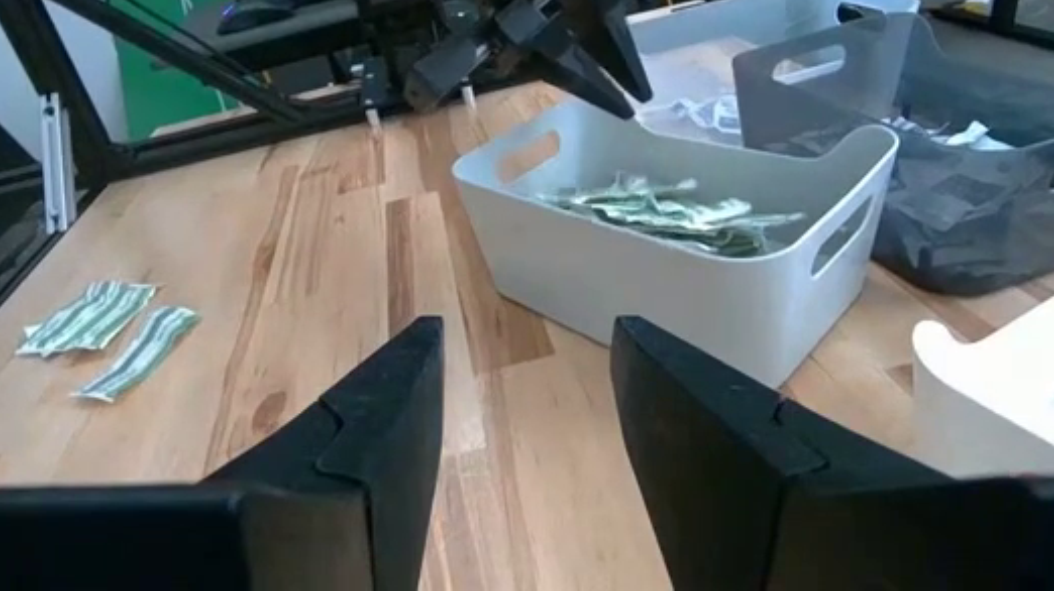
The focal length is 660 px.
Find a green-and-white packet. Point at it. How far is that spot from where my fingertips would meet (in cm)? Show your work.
Where the fingertips would meet: pixel (537, 341), depth ≈ 10.9 cm
Green-and-white packet: pixel (172, 319), depth ≈ 45.0 cm
Ahead = object depth − fingertip depth = 45.0 − 10.9 = 34.1 cm
Right of the fingertips ≈ -21.8 cm
Down from the fingertips ≈ 4.4 cm
Distance = √(ahead² + right² + down²) = √(34.1² + (-21.8)² + 4.4²) = 40.7 cm
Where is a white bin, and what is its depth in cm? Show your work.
Location: (590, 271)
Edge pixels: (472, 225), (866, 259)
Size in the image = √((866 − 472)² + (259 − 225)²) = 395 px
Physical size ≈ 19.8 cm
Distance from the camera = focal length × physical size / size in the image = 660 × 19.8 / 395 = 33.1 cm
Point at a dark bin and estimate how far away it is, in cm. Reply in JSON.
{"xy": [994, 218], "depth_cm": 31.4}
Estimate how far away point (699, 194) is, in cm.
39.7
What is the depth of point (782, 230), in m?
0.338
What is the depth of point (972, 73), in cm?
42.0
